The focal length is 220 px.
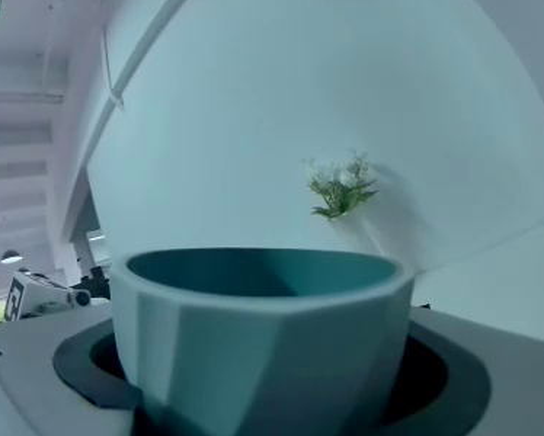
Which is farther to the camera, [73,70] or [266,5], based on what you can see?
[73,70]

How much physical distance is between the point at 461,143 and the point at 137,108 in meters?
1.37

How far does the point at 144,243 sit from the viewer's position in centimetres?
118.4

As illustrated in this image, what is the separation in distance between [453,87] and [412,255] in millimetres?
405

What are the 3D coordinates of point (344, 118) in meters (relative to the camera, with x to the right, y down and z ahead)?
(0.185, -0.247, 0.505)

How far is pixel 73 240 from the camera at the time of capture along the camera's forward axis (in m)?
3.86

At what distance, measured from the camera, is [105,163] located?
4.353 feet

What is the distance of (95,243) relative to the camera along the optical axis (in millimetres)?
4236

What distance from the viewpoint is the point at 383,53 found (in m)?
0.41

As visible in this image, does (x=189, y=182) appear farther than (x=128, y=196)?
No

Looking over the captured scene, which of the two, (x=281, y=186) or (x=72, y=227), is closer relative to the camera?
(x=281, y=186)

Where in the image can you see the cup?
(261, 378)

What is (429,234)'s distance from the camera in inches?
18.53

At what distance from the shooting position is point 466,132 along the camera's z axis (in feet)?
1.22

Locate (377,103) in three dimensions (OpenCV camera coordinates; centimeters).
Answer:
(25.8, -26.7, 45.6)

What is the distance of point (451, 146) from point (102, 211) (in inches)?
82.82

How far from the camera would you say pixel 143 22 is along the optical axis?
0.76 m

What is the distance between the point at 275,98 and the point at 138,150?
85.6 centimetres
